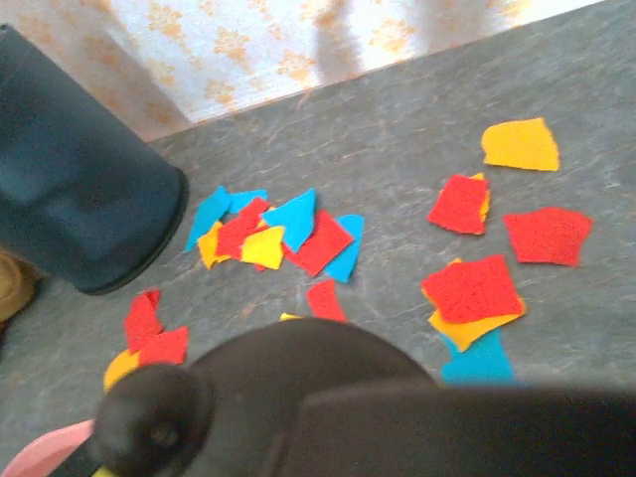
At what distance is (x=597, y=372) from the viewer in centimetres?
25.3

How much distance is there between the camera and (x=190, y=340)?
1.386ft

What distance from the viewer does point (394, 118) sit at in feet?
1.521

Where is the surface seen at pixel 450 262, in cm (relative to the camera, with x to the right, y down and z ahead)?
(11.2, 2.4, 33.7)

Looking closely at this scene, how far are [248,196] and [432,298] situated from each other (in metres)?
0.280

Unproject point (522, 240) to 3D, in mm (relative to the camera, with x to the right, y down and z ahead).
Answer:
(165, 5, 317)

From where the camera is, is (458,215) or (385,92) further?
(385,92)

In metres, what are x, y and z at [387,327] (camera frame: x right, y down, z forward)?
(0.056, 0.079, 0.332)

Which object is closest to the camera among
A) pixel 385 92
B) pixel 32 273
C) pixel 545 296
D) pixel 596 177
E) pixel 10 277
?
pixel 545 296

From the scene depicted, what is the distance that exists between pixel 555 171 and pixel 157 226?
0.461m

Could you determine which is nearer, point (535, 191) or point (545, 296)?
point (545, 296)

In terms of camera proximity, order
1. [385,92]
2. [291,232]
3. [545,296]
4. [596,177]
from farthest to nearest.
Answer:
1. [385,92]
2. [291,232]
3. [596,177]
4. [545,296]

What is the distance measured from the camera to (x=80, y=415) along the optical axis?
0.435 metres

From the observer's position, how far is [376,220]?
397 millimetres

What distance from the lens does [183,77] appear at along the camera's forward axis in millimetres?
607

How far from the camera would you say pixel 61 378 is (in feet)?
1.588

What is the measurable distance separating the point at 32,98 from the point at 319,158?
0.311 metres

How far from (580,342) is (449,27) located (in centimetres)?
38.7

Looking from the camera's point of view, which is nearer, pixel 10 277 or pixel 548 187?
pixel 548 187

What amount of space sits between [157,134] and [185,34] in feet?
0.757

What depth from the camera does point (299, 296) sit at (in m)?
0.389

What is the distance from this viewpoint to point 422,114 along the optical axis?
0.446 m

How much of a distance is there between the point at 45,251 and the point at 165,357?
0.197 meters
